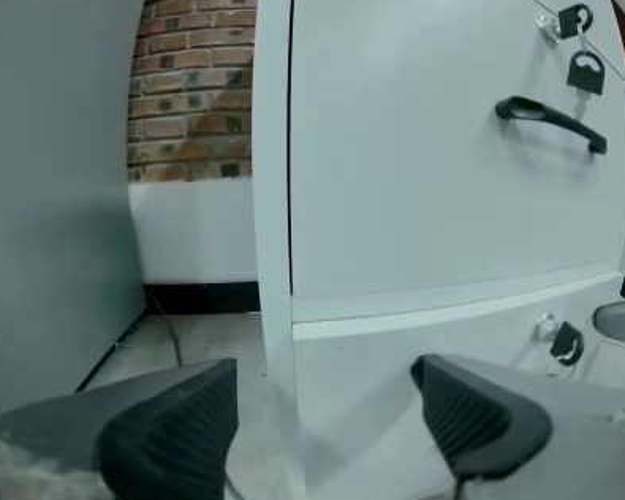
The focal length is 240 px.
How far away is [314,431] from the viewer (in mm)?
104

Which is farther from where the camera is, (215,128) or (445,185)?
(215,128)

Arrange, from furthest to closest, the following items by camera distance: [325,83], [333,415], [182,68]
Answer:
[182,68] > [333,415] > [325,83]

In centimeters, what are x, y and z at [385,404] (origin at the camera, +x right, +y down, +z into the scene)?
(3.5, 7.6, 10.3)

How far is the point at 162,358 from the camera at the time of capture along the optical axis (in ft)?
1.392

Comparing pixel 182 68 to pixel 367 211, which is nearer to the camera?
pixel 367 211

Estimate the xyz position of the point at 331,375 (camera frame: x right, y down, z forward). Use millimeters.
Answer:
(8, 54, 96)

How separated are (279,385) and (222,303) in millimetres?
550

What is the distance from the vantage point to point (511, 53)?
0.074 m

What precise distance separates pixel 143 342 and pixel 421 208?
0.610 m

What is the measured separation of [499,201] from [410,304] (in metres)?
0.066

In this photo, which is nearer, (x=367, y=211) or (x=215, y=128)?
(x=367, y=211)

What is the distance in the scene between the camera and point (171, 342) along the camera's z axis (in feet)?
1.562

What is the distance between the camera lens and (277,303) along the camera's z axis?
91mm

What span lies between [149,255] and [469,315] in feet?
2.202

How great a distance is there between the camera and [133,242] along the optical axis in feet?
1.727

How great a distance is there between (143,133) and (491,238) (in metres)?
0.733

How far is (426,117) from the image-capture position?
3.14 inches

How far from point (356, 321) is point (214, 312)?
586 millimetres

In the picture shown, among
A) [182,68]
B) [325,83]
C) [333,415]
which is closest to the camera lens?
[325,83]

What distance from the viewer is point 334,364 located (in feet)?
0.309

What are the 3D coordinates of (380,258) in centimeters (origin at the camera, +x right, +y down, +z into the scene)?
(2.7, 0.4, 9.3)

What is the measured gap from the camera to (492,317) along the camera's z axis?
98mm
